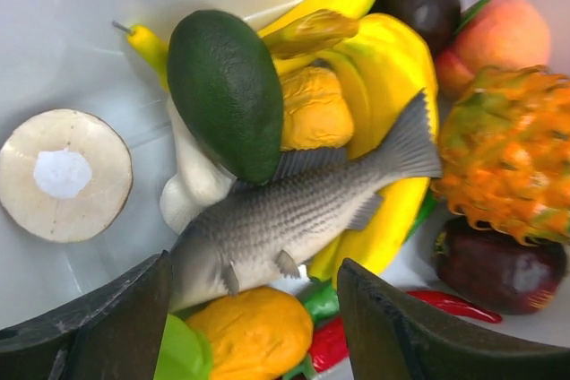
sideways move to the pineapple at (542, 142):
right 153 mm
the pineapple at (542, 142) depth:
203 mm
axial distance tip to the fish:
55 mm
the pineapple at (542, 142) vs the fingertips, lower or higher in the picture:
higher
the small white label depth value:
226 mm
